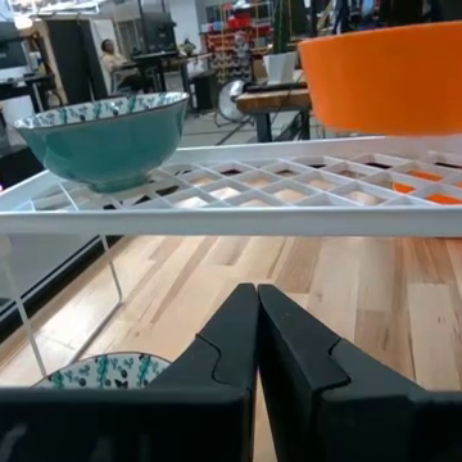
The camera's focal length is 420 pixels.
> Cutting the print down the middle and keeping only the right piece, would you still have most of the patterned mini bowl at x=99, y=141?
no
> From the middle of the image, which direction, right or left, should a sideways sweep go so that it reaches the border having never met the orange bowl at x=421, y=78?
left
> Would a gripper nudging the orange bowl at x=421, y=78 straight to the image's closest side edge push it left or right?
right
